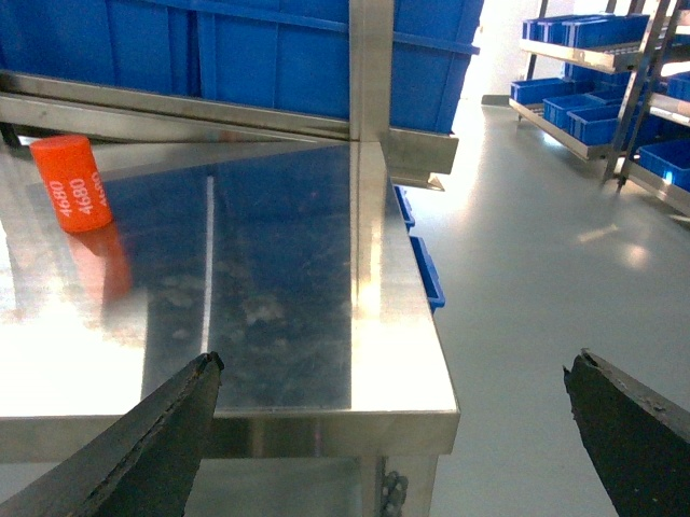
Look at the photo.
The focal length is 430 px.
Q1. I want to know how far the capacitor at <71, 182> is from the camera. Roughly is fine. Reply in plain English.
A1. The capacitor at <71, 182> is at a depth of 40 centimeters.

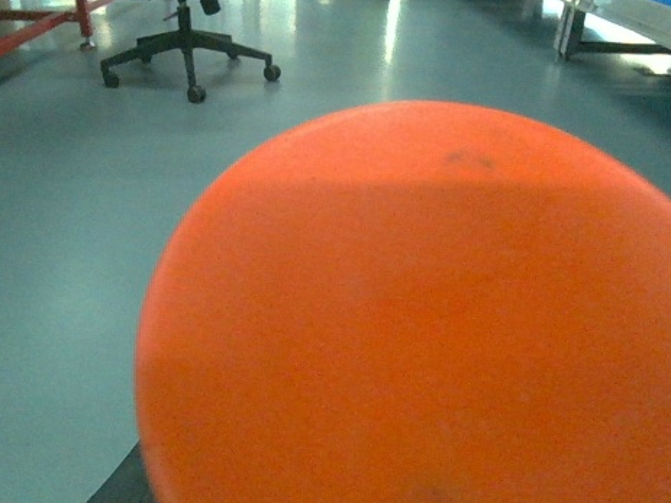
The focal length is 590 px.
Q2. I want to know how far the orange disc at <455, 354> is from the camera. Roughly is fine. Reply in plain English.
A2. The orange disc at <455, 354> is at a depth of 7 centimeters.

